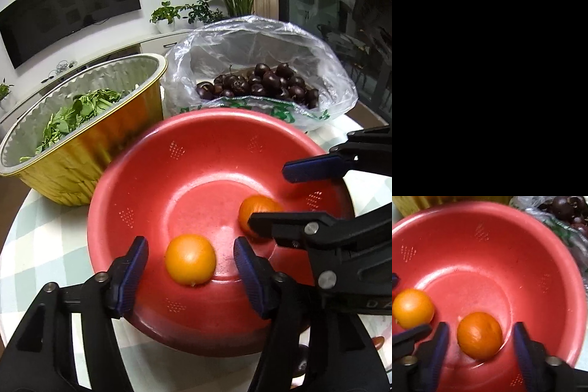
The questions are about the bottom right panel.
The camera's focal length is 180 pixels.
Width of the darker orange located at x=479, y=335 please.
The darker orange located at x=479, y=335: about 39 mm.
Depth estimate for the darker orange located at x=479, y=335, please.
Somewhere near 134 mm.
